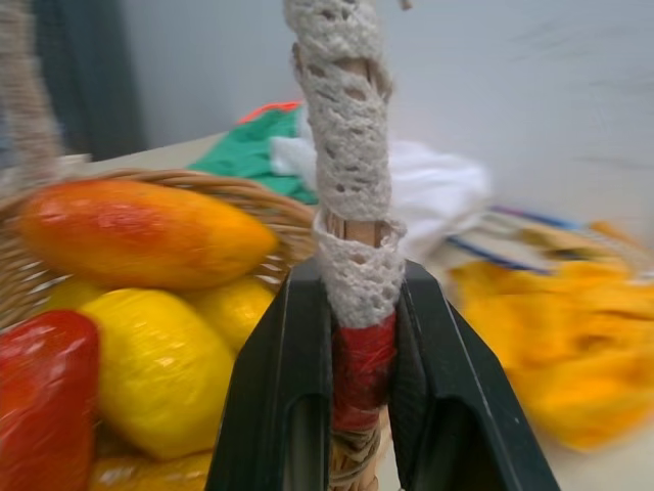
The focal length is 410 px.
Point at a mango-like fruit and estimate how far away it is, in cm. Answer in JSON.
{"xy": [119, 234], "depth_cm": 17.1}
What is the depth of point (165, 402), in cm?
14.5
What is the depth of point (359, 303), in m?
0.066
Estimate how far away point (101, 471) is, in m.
0.141
